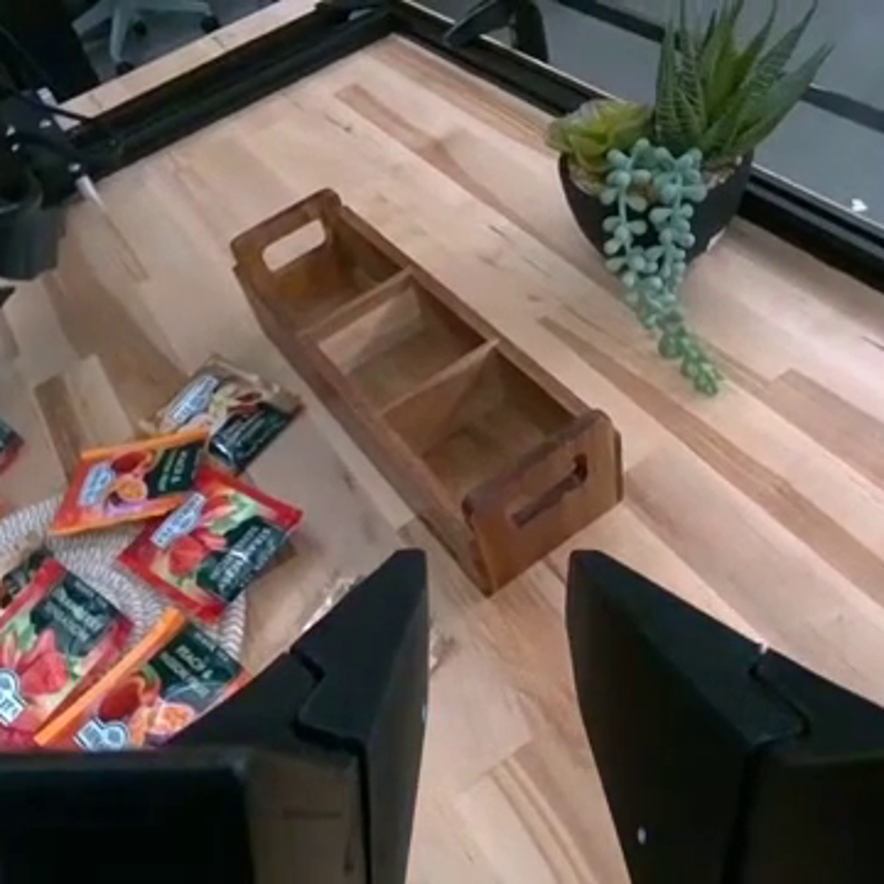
To separate the red strawberry sachet at <205, 551> from the potted succulent by inserting the gripper between them, on which side of the red strawberry sachet at <205, 551> does it enter in the image, right or left?

right

If the image were mirrored left to right before planning, on which side, right or left, would the red strawberry sachet at <205, 551> appear?

right

Does moving the potted succulent a short way to the right in the image take it farther from the orange sachet already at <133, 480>?

yes

From the camera's perspective, should a hand pushing the orange sachet already sideways away from the gripper start on its left or right side?

right

